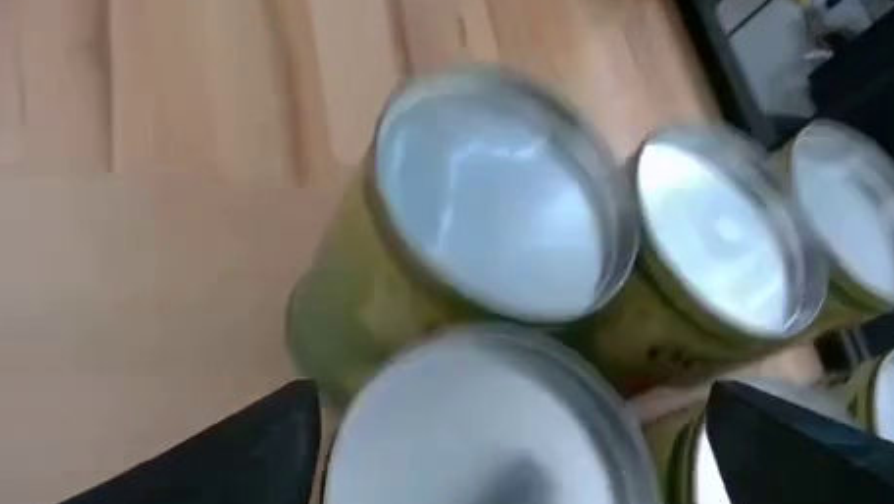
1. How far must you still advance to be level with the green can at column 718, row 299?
5.5 centimetres
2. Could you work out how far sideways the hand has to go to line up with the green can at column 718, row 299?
Right by 5.4 centimetres
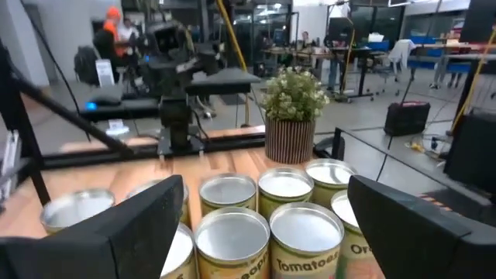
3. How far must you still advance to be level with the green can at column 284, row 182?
17.2 centimetres
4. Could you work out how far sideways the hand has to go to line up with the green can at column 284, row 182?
Right by 3.6 centimetres
